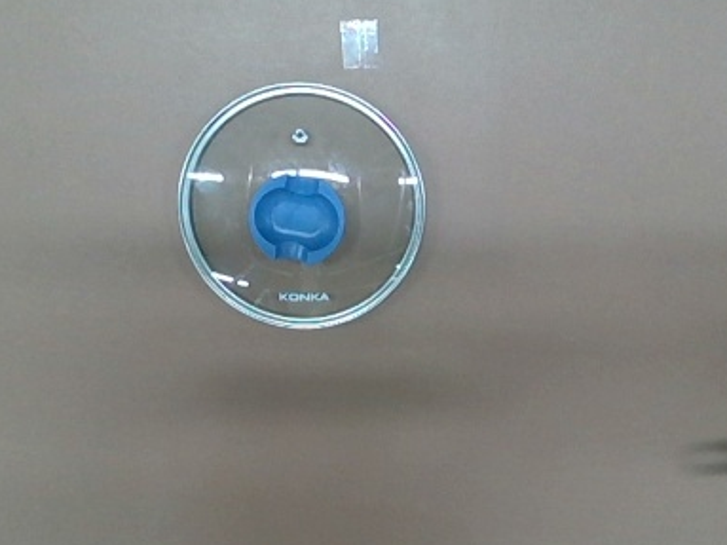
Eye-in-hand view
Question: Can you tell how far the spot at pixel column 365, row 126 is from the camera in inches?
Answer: 20.2

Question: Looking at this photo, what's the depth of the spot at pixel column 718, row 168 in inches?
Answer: 20.7

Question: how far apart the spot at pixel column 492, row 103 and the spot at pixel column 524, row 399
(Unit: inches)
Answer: 8.7

